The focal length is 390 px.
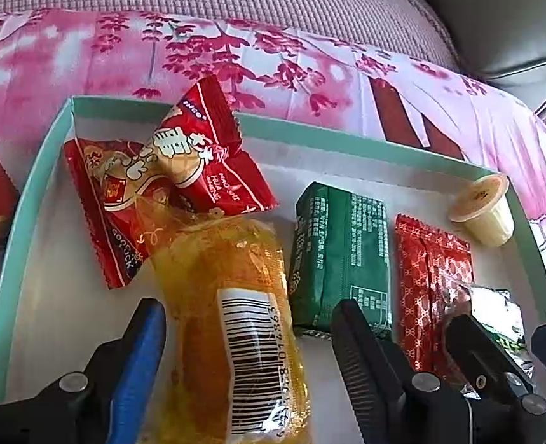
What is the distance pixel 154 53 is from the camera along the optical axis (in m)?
0.23

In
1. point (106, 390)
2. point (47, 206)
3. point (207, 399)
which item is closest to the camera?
point (106, 390)

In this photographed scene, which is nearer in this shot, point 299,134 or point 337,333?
point 337,333

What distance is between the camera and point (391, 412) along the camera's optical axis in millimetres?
75

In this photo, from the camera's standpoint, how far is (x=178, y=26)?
25.5cm

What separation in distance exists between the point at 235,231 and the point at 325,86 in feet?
0.56

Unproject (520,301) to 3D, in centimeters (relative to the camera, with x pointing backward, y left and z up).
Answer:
(-22.2, -16.8, -5.5)

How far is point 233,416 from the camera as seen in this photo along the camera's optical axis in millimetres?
103

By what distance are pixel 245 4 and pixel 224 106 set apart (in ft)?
0.64

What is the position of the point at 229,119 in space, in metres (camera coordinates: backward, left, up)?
(-0.168, 0.019, 0.045)

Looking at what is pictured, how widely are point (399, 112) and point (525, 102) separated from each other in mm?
348

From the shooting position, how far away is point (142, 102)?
17.5 centimetres

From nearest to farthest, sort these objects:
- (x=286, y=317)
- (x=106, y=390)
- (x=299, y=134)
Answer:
(x=106, y=390)
(x=286, y=317)
(x=299, y=134)

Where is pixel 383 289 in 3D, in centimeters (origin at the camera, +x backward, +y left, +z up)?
(-16.5, -4.9, -3.0)

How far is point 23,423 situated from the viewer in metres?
0.07

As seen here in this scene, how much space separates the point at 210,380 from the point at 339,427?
0.252ft

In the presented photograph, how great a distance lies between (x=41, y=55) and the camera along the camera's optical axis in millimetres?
204

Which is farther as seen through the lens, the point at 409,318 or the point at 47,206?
the point at 409,318

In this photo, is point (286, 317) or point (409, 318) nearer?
point (286, 317)

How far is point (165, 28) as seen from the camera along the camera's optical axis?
0.819 feet

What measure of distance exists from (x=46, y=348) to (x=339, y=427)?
12.7 cm

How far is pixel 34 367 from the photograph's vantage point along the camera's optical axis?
125 millimetres

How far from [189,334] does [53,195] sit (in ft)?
0.32
